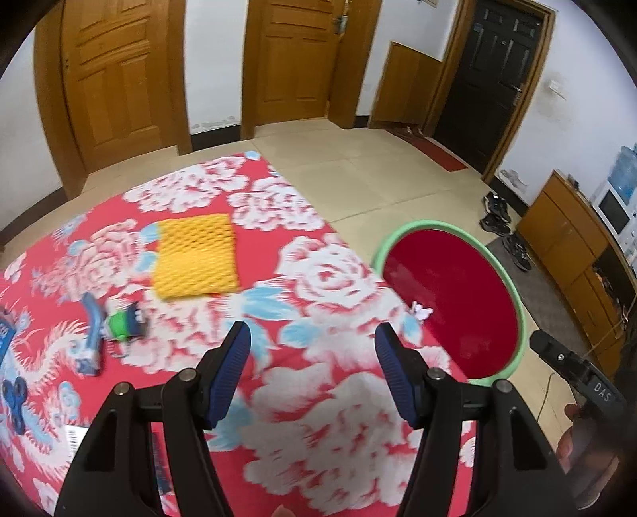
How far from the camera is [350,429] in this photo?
0.144 meters

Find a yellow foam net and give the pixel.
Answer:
[195,257]

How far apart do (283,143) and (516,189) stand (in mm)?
2001

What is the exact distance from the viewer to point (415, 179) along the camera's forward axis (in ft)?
4.935

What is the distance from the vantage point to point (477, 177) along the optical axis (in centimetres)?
182.1

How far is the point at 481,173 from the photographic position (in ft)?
6.232

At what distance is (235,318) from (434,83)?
8.956ft

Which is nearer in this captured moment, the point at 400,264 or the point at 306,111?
the point at 400,264

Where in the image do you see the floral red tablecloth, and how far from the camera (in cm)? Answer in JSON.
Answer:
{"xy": [339, 418], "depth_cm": 14.9}

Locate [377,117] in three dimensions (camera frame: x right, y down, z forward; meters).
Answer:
(0.572, -1.345, 1.920)

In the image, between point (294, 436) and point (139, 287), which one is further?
point (139, 287)

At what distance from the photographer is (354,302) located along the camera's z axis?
8.28 inches

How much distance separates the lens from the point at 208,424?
6.1 cm

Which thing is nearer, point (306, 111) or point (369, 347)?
point (369, 347)

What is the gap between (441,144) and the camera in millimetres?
2163

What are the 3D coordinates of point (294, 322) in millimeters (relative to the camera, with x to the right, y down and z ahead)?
(-17, 48, 192)

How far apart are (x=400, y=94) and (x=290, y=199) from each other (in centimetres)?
225.0

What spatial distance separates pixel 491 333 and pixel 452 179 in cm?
173.8

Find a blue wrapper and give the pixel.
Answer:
(92,338)

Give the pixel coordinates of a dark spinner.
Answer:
(14, 398)

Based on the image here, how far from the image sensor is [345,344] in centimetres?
18.6
